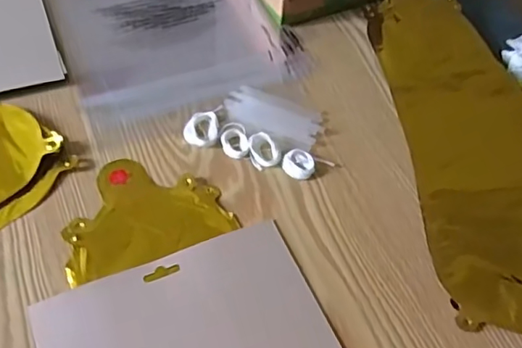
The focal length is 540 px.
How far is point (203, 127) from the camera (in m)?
0.47
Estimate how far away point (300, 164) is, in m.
0.45
